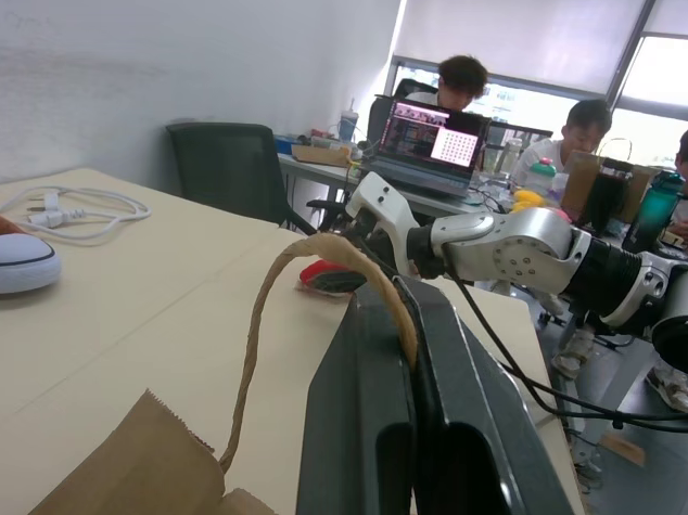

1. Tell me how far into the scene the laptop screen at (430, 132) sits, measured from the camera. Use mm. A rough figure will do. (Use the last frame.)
about 1188 mm
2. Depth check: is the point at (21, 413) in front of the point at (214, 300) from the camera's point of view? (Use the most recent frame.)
yes
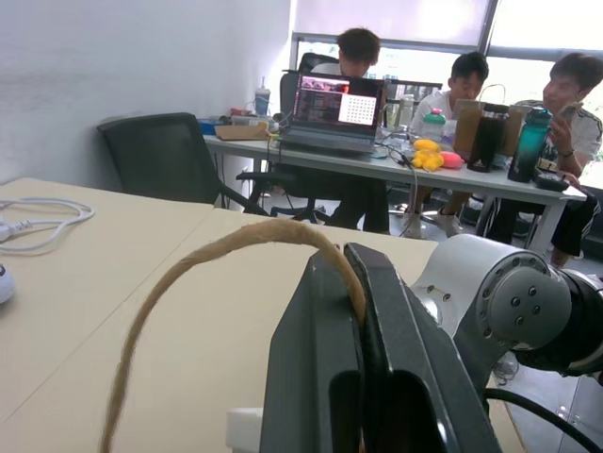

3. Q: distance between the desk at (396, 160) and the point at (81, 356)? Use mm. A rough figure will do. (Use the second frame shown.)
about 1017 mm
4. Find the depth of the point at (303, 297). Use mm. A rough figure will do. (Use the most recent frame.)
about 72 mm
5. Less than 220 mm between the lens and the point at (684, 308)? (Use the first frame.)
no
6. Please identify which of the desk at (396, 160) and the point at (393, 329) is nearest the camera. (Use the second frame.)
the point at (393, 329)
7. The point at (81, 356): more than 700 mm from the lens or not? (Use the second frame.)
no
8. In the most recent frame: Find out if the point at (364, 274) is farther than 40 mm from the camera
yes
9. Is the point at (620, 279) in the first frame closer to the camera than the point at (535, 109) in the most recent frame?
yes
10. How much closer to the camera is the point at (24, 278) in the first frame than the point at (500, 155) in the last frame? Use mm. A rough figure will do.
794 mm
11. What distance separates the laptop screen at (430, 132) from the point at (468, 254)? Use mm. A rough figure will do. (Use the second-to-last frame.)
about 884 mm
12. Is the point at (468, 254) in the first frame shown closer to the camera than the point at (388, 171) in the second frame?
yes
